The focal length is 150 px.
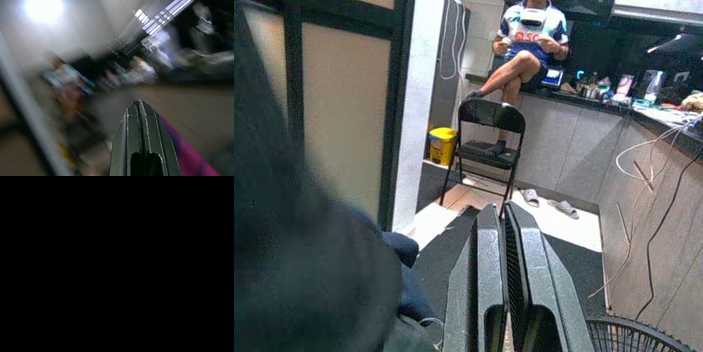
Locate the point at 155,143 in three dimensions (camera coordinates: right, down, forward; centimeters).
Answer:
(1.8, 2.6, 7.0)

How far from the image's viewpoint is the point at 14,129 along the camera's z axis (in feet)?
2.689

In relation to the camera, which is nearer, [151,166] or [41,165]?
[151,166]

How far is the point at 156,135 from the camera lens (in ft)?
0.243

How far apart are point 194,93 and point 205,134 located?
26.7 cm

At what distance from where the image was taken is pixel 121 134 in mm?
78

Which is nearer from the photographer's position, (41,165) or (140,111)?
(140,111)

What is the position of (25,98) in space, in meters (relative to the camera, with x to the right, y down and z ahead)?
(-0.592, 0.066, 0.979)

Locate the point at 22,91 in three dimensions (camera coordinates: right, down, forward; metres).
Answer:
(-0.611, 0.023, 0.987)

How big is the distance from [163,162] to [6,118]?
38.27 inches

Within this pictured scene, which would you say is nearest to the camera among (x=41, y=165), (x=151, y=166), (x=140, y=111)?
(x=151, y=166)

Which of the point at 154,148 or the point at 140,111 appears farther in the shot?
the point at 140,111

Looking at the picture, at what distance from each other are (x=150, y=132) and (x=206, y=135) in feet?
3.354

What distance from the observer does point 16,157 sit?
77.7 cm

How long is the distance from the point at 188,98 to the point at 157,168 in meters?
0.983

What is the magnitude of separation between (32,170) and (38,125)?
0.260 meters

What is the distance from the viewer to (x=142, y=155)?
6.7cm

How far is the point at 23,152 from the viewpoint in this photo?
2.689 feet

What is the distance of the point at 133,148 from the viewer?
6.9 cm

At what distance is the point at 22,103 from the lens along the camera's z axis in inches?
36.28

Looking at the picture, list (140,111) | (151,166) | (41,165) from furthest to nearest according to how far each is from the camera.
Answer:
(41,165), (140,111), (151,166)

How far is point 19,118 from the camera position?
858 millimetres

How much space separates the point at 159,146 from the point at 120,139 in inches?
0.74
